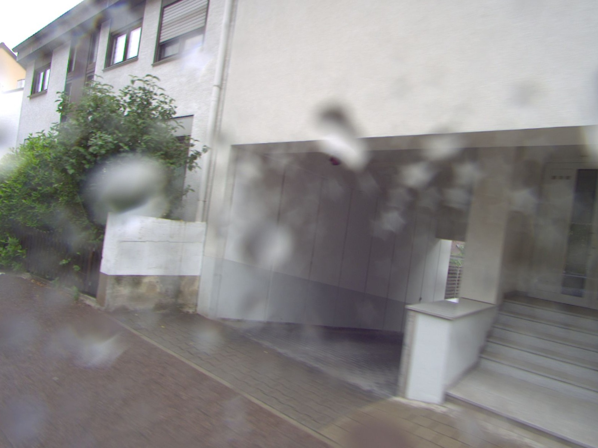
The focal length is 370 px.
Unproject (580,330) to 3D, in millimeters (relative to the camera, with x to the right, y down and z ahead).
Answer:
(3667, 1337, 4579)

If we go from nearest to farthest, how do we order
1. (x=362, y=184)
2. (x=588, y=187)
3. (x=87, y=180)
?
1. (x=87, y=180)
2. (x=588, y=187)
3. (x=362, y=184)

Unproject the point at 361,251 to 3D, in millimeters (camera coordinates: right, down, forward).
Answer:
(1676, 696, 9675)

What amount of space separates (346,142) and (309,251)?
357cm

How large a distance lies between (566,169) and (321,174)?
14.7 feet

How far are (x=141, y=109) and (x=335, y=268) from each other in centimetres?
523

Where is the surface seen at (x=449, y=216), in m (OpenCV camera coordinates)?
(5.60, -0.26, 13.49)

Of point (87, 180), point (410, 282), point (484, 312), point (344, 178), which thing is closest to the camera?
point (484, 312)

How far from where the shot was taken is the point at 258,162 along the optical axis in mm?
6687

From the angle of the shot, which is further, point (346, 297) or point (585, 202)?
point (346, 297)

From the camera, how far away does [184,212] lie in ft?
22.6

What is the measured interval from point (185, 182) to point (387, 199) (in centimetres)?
558

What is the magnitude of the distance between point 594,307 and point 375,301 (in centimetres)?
550

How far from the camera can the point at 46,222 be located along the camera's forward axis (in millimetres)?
6981

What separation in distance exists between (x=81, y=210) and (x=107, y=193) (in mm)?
700

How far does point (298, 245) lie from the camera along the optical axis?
304 inches

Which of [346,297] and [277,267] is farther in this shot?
[346,297]

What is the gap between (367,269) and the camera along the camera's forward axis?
9954mm

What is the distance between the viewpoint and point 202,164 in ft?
21.9

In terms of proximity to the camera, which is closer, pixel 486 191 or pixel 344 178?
pixel 486 191

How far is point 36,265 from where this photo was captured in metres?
6.63

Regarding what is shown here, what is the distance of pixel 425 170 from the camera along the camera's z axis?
27.0 feet

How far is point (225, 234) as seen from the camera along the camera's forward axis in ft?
20.6
